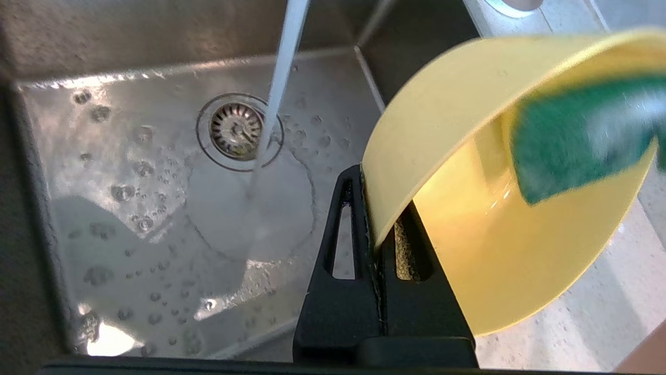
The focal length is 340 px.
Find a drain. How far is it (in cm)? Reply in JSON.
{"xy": [237, 125], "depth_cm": 47.7}
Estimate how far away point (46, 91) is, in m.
0.40
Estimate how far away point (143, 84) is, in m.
0.44
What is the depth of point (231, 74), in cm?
49.0
